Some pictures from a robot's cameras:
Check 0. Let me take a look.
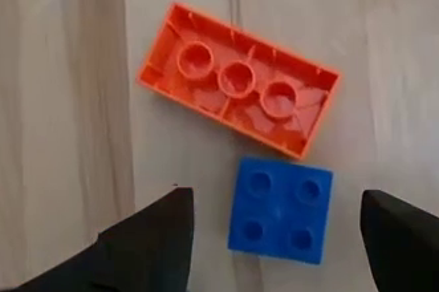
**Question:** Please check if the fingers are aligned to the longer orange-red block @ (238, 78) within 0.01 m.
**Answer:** no

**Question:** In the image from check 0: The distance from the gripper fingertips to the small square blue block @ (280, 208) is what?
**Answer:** 0.04 m

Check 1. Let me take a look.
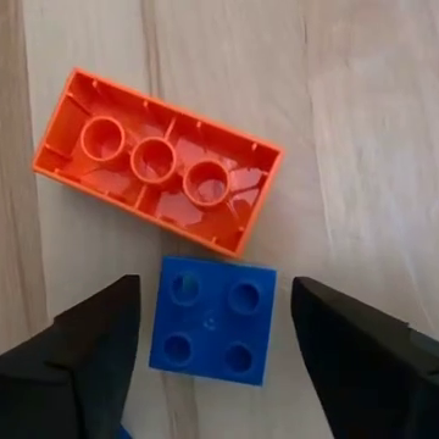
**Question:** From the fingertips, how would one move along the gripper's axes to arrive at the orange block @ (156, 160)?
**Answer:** left 0.02 m / up 0.03 m / forward 0.02 m

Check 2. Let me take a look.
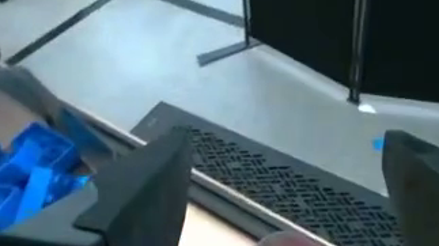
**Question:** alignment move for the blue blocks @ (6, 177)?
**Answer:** left 0.22 m / down 0.16 m

